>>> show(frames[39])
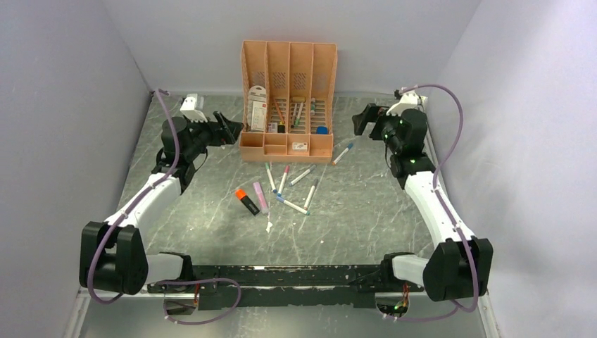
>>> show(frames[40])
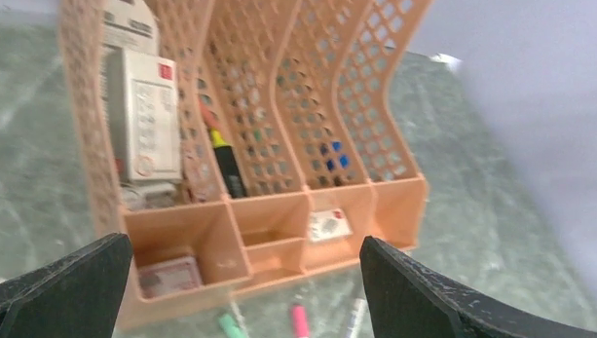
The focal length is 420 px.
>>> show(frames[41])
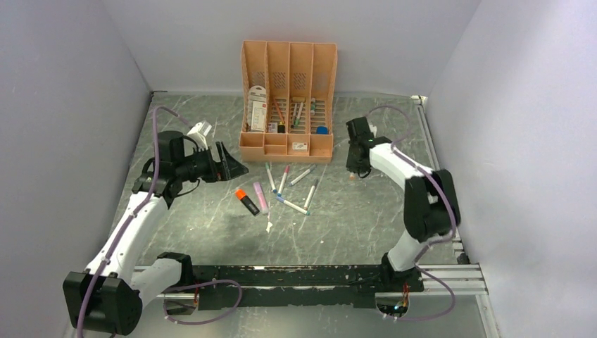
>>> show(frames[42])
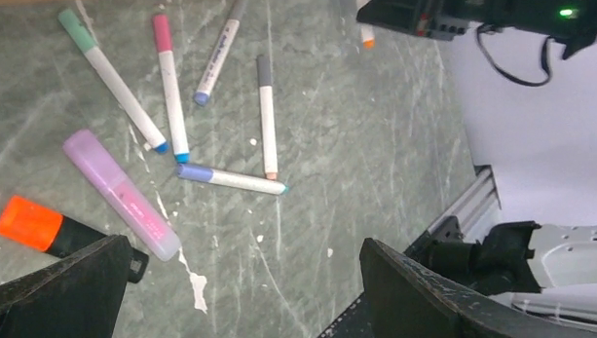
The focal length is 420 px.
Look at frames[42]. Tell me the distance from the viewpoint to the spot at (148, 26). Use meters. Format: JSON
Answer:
{"answer_m": 0.346}
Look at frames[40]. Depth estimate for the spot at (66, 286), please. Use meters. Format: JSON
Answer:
{"answer_m": 0.097}
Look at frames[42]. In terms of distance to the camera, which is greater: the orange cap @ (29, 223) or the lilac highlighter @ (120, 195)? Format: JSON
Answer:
{"answer": "lilac highlighter"}
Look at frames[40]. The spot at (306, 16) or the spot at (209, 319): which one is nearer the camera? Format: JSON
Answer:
{"answer": "spot at (209, 319)"}
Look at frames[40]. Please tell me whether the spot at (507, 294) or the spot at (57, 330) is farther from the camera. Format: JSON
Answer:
{"answer": "spot at (507, 294)"}
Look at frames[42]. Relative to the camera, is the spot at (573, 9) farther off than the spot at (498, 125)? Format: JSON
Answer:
{"answer": false}
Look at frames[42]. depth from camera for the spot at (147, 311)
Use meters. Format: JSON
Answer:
{"answer_m": 0.317}
